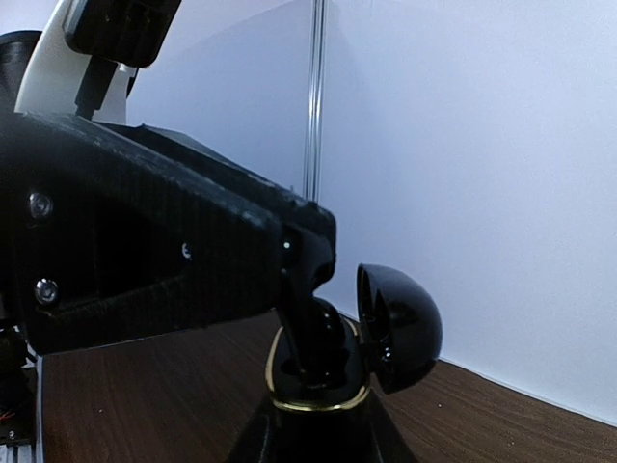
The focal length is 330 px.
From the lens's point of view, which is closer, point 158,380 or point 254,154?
point 158,380

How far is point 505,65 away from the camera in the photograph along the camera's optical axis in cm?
48.6

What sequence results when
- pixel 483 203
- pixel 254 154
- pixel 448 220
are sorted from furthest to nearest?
pixel 254 154 > pixel 448 220 > pixel 483 203

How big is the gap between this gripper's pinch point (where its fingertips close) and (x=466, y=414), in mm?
488

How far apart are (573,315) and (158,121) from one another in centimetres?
89.1

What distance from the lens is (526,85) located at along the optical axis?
463 mm

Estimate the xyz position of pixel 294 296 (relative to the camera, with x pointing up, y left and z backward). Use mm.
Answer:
(-12, 3, -59)

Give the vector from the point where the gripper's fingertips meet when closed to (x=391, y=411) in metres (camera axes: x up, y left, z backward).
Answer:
(-0.234, -0.123, -0.362)

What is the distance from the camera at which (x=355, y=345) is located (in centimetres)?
6.8

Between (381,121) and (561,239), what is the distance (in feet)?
1.546

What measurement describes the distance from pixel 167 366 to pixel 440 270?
1.877ft

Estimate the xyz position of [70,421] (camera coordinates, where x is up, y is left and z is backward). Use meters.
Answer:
(-0.286, 0.361, -0.335)

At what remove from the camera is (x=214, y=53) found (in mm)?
667

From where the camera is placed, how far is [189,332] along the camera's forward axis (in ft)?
2.192

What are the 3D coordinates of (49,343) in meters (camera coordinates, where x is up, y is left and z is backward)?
(-0.029, 0.066, -0.060)

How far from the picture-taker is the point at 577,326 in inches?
16.55

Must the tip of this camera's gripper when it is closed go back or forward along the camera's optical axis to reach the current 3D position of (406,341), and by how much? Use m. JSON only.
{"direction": "back", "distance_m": 0.032}

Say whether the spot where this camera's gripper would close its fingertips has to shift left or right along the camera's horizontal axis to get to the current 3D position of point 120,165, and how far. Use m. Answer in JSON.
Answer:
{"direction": "left", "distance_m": 0.037}

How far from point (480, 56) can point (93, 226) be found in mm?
682

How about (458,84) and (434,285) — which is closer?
(458,84)

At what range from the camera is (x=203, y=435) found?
378 mm

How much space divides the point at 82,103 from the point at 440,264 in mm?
662

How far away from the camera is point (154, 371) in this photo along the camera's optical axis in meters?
0.508

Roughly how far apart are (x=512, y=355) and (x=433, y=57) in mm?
627

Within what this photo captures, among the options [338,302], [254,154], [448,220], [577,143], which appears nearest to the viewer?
[577,143]

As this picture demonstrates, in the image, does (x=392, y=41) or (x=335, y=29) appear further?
(x=335, y=29)

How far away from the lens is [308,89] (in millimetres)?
866
